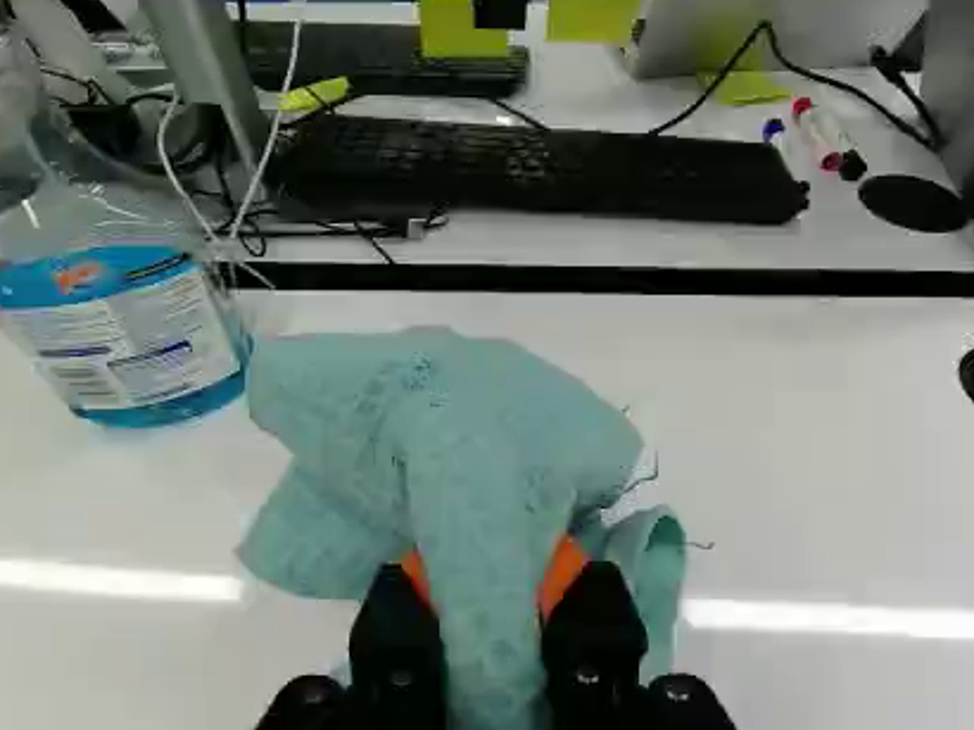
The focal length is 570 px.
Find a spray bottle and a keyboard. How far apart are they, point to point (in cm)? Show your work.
Spray bottle: pixel (79, 250), depth ≈ 26.8 cm
Keyboard: pixel (350, 165), depth ≈ 47.4 cm
Difference across the image ≈ 16.4 cm
Depth difference = 47.4 − 26.8 = 20.6 cm
Total distance = √(difference across the image² + depth difference²) = √(16.4² + 20.6²) = 26.3 cm
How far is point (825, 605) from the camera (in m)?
0.290
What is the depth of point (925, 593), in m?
0.293
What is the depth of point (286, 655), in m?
0.276
